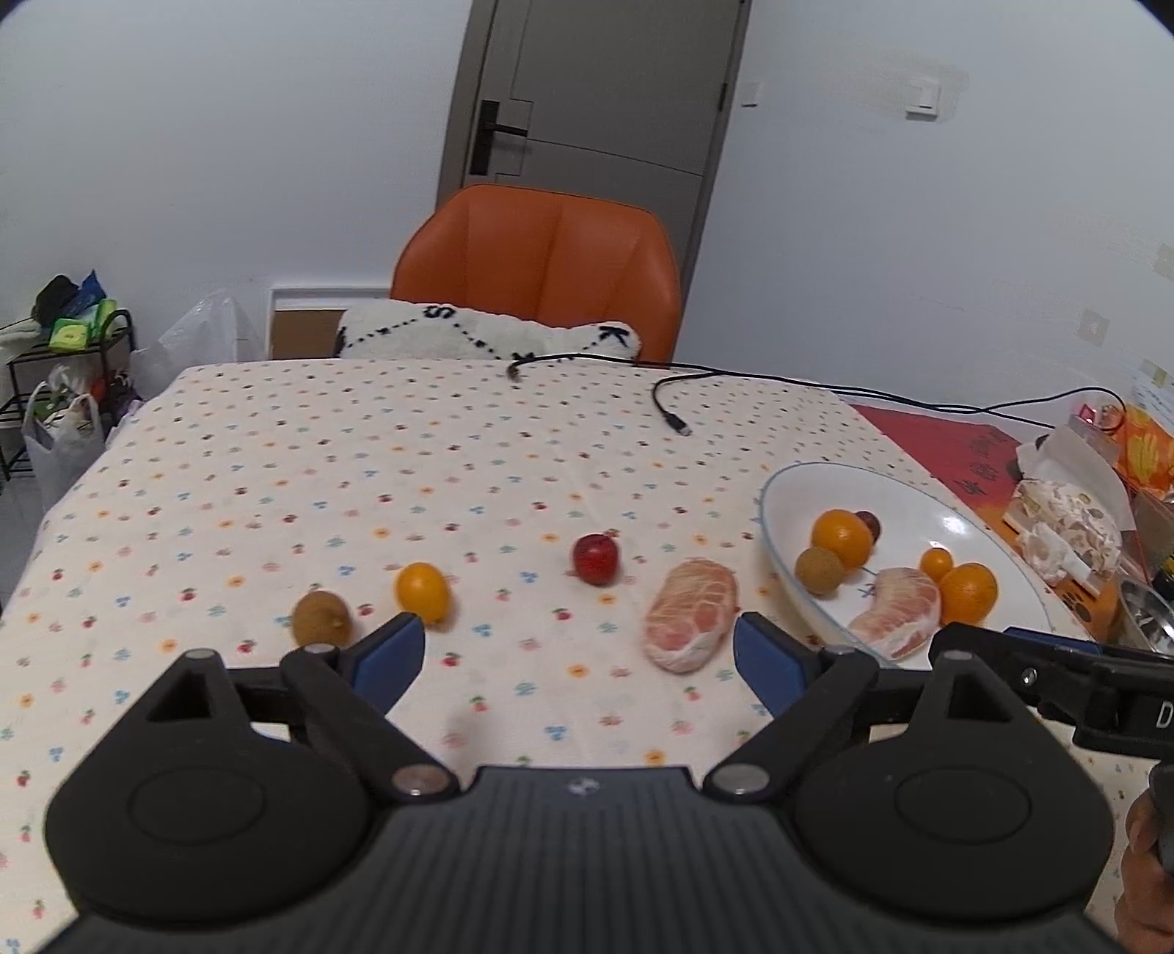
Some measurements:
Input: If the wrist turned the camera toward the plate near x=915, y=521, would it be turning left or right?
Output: right
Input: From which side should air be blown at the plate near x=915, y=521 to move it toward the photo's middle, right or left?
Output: right
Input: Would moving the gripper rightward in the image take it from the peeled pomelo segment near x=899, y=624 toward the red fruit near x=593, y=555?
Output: no
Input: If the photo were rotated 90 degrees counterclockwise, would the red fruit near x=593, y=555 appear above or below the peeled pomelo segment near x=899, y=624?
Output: below
